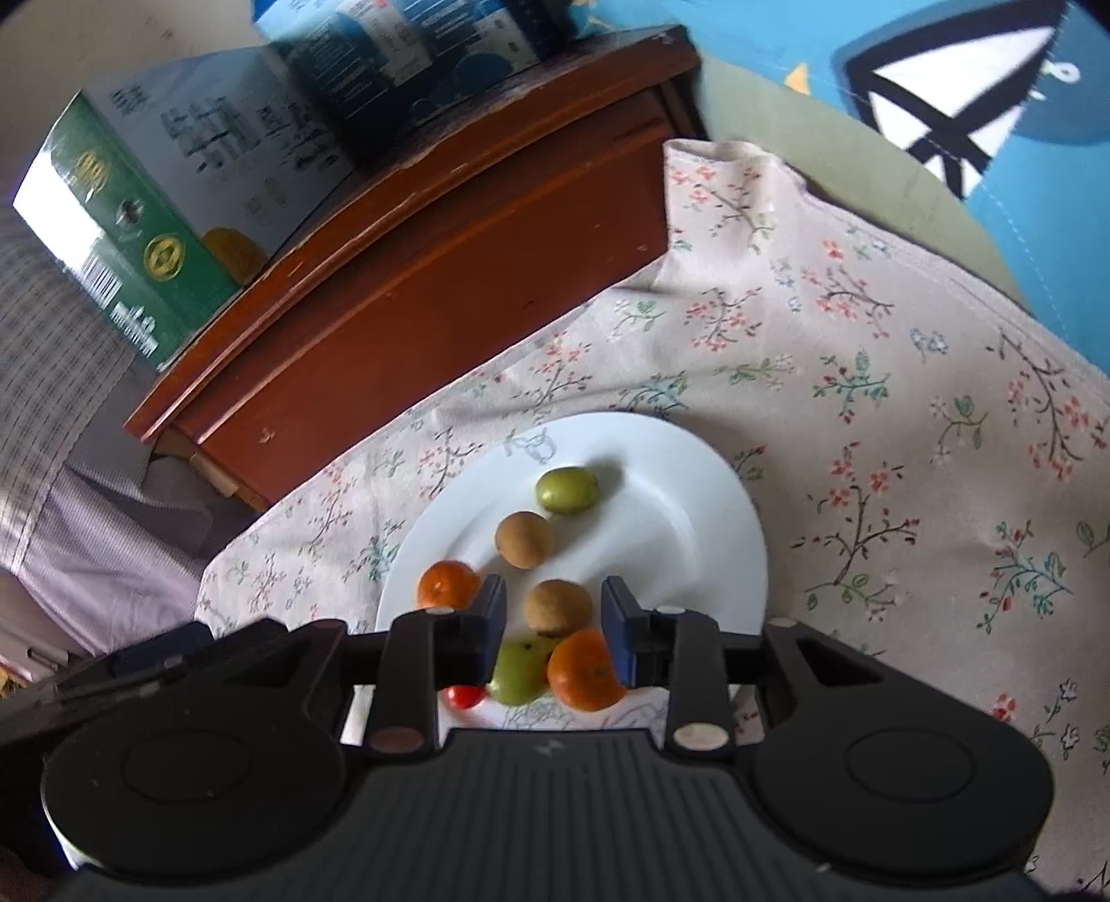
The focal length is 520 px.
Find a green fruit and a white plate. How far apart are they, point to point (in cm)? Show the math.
Green fruit: at (568, 490), depth ≈ 24.9 cm
White plate: at (672, 524), depth ≈ 22.8 cm
Offset in the image plane ≈ 4.9 cm
Depth offset = 24.9 − 22.8 = 2.1 cm
Distance = √(offset in the image plane² + depth offset²) = √(4.9² + 2.1²) = 5.3 cm
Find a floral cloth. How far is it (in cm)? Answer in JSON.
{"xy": [915, 443], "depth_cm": 18.6}
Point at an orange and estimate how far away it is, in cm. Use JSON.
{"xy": [580, 668], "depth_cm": 18.1}
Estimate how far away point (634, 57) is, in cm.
22.0
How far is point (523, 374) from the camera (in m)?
0.357
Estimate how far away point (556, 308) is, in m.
0.348
